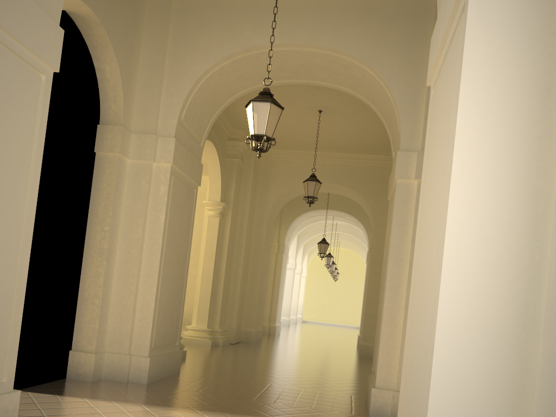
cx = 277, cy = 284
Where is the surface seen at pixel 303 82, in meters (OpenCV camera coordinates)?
(0.47, -3.75, 8.82)

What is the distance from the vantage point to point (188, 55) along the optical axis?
779cm

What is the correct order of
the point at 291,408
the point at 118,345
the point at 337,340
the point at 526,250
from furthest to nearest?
the point at 337,340 > the point at 118,345 > the point at 291,408 > the point at 526,250

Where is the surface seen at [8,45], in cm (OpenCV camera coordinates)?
(-231, -204, 408)

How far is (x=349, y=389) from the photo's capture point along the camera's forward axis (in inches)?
361

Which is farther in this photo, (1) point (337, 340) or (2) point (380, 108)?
(1) point (337, 340)

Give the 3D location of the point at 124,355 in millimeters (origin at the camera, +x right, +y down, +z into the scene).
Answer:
(-2441, 1139, 7566)

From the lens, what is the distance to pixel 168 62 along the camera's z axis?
7.83 meters

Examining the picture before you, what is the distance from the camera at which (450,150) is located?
9.19ft

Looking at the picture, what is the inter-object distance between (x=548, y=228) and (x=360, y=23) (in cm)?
608

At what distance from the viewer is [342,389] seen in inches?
360

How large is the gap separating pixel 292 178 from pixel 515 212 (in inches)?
545

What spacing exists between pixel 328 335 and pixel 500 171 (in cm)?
2247

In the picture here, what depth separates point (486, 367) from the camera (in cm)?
262

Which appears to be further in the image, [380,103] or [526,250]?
[380,103]

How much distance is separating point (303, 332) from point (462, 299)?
22.3 m

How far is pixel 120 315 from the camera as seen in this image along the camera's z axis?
7.64 m

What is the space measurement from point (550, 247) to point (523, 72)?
1.00 m

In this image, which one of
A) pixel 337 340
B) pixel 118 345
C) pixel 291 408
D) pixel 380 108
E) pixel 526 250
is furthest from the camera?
pixel 337 340

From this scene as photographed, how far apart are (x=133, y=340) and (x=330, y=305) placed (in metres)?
35.2

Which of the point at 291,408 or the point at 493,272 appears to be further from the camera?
the point at 291,408

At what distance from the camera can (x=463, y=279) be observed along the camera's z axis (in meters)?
2.66

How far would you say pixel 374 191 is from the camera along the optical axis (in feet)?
51.4
